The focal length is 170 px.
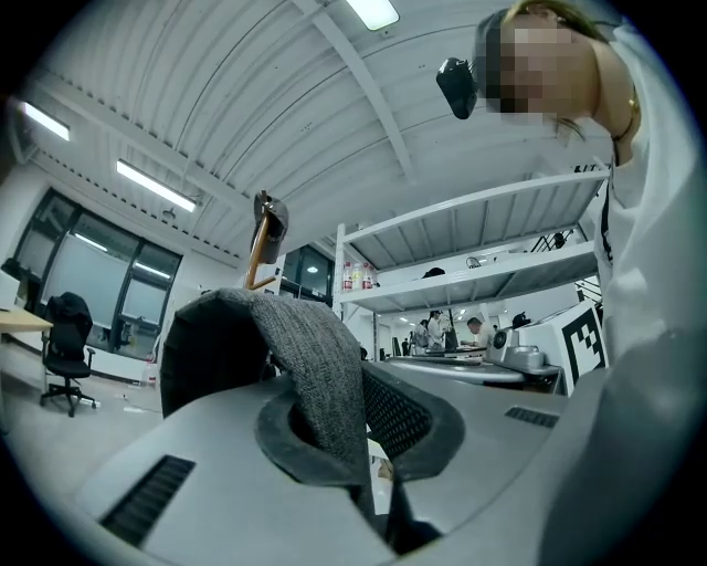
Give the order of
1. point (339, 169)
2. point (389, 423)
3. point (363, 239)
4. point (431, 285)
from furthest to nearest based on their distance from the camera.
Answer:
point (339, 169) → point (363, 239) → point (431, 285) → point (389, 423)

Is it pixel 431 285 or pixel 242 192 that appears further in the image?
pixel 242 192

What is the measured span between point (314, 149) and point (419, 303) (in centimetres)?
176.8

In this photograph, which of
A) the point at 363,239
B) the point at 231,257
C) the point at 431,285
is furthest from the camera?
the point at 231,257

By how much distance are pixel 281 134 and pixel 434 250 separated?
179.8 centimetres

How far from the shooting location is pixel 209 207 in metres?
1.949

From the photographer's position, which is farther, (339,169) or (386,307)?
(339,169)

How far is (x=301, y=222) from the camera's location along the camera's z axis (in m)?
2.447

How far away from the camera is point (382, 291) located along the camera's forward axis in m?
0.861

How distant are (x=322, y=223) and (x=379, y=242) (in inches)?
53.20

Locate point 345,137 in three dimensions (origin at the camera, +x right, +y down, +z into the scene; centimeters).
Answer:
(-8.3, -140.8, 130.7)

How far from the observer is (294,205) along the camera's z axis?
211.6 centimetres

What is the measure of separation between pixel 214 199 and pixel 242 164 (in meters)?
0.854

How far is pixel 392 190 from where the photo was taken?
6.127 feet

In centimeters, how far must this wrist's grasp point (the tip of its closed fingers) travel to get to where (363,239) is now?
109.5

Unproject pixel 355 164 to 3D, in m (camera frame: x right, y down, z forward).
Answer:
(0.015, -1.301, 1.592)

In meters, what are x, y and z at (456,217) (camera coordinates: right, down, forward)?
(0.642, -0.413, 0.905)

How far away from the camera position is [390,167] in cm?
160.6

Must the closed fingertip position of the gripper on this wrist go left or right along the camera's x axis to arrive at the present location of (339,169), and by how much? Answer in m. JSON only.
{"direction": "left", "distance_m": 0.165}

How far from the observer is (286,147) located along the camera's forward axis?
4.442 feet

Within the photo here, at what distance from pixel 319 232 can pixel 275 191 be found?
818mm

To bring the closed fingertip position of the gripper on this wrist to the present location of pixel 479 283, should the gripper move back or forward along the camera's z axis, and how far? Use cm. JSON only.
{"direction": "forward", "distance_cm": 67.9}

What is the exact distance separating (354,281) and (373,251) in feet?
1.407

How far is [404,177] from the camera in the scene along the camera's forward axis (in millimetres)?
1707

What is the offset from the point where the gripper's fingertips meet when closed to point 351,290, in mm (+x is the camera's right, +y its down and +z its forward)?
(-19, -13, 861)

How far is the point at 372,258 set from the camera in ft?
4.620

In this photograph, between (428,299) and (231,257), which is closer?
(428,299)
